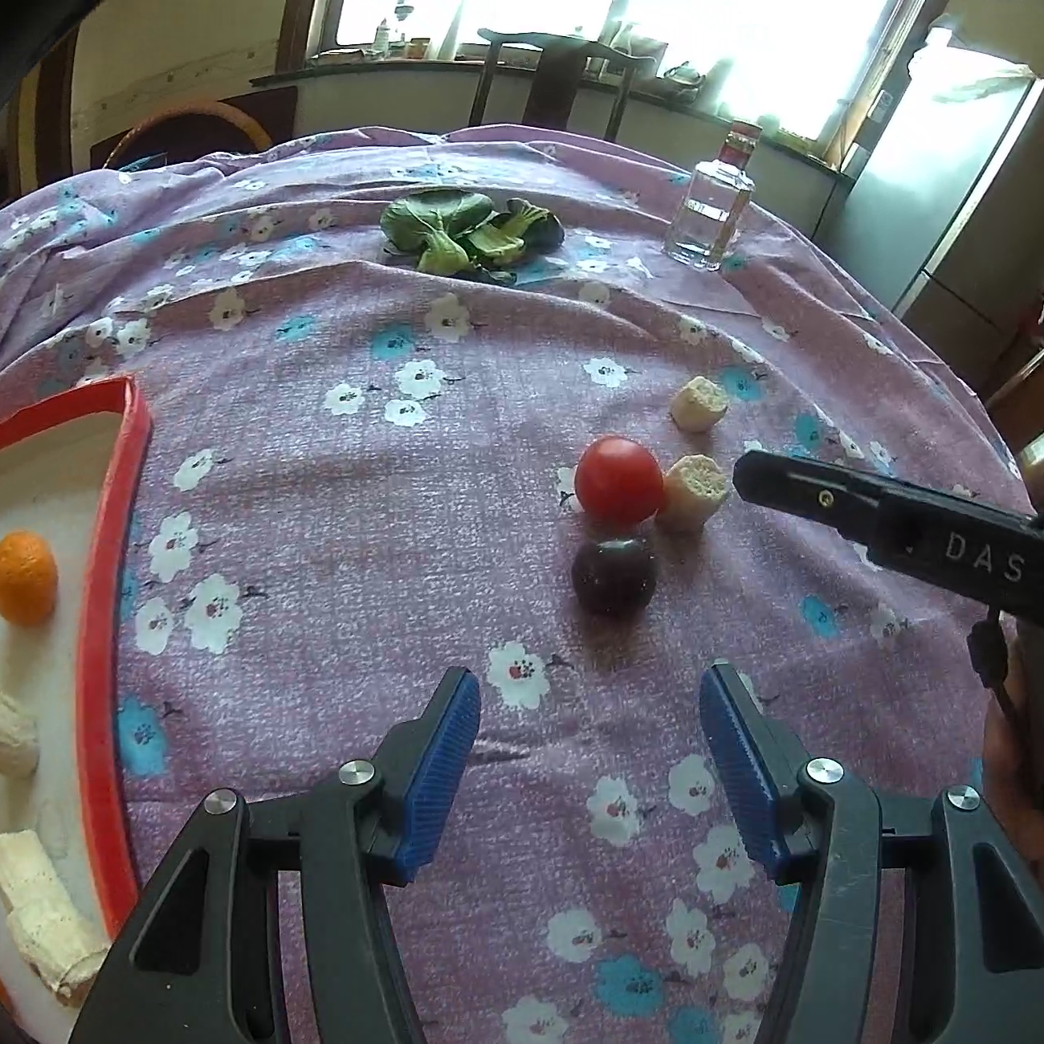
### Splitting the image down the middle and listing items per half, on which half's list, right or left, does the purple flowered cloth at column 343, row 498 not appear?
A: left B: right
B

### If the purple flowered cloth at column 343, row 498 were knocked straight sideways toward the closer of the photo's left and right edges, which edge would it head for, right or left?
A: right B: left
B

